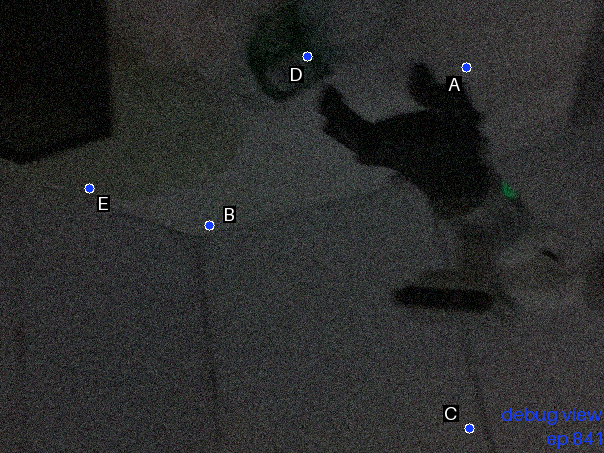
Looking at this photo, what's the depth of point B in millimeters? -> 937 millimeters
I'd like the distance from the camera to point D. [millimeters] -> 409 millimeters
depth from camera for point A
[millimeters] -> 575 millimeters
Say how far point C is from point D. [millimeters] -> 605 millimeters
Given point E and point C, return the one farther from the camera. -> point C
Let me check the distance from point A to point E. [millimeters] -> 400 millimeters
